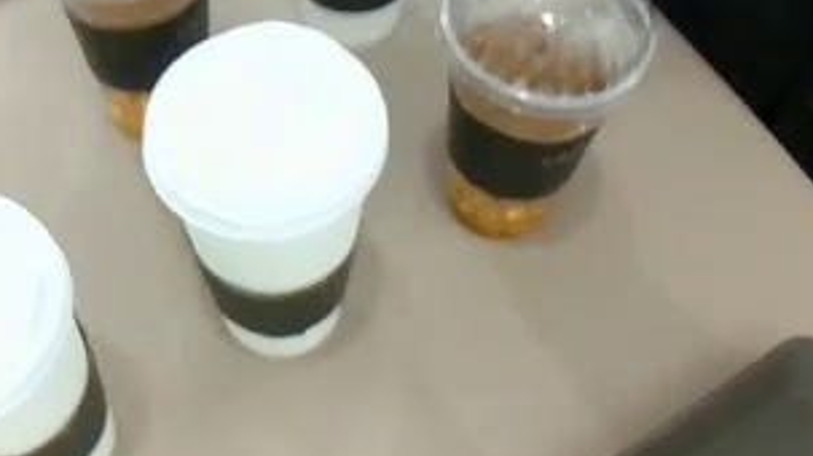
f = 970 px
i wonder if the white-lidded paper cup located at (264, 135) is wider than 11 cm Answer: nope
